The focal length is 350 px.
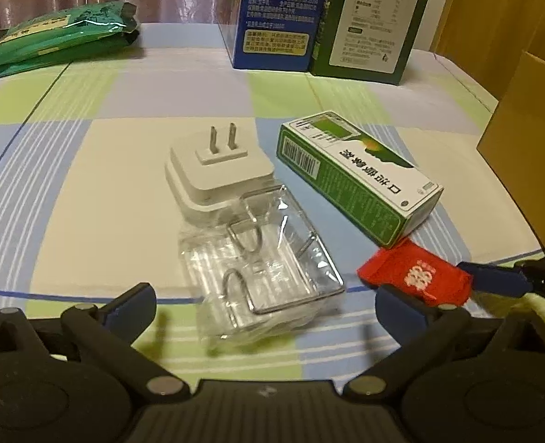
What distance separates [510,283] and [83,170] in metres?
0.29

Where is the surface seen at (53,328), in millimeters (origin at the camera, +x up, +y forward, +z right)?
(-31, 81, -62)

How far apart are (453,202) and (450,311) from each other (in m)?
0.21

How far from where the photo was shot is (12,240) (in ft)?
0.57

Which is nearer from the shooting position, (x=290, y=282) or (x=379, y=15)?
(x=290, y=282)

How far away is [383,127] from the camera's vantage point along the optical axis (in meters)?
0.33

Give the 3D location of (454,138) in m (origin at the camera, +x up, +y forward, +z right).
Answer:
(0.092, 0.346, 0.207)

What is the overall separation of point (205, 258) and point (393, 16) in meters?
0.35

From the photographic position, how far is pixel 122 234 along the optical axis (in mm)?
194

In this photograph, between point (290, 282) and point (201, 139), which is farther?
point (201, 139)

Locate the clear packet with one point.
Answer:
(265, 273)

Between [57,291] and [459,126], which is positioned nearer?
[57,291]

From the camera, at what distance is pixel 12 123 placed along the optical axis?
243mm

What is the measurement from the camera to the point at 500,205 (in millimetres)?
278

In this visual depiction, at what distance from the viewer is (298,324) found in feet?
0.56

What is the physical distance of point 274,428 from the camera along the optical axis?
0.168ft

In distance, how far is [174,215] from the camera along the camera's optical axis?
21.1 centimetres

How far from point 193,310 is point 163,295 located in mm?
18
